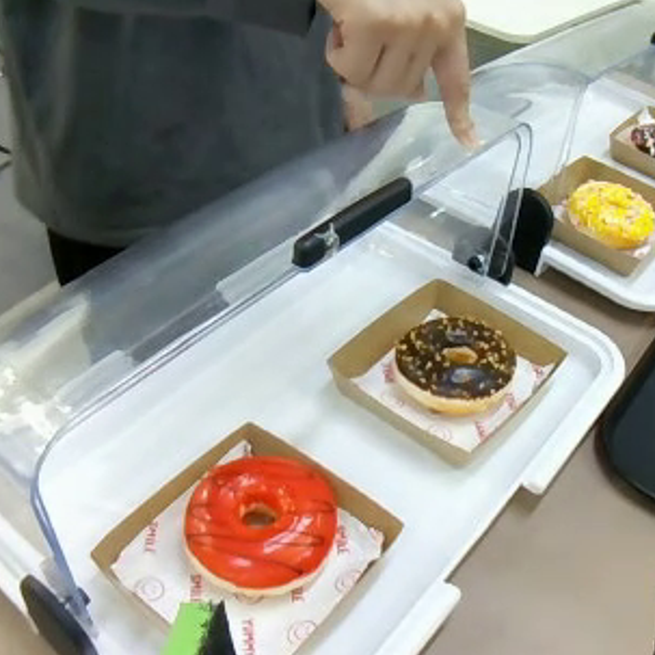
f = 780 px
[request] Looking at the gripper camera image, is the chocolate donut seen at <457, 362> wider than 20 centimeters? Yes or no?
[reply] No.
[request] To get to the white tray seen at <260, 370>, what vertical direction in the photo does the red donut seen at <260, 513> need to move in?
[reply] up
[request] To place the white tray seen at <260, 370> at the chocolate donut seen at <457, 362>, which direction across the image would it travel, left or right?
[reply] right
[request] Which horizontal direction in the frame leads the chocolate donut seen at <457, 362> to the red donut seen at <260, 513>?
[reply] left
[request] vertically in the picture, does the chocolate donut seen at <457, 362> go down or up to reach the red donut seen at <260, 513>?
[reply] down
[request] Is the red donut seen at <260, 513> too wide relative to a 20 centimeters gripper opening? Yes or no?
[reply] No.
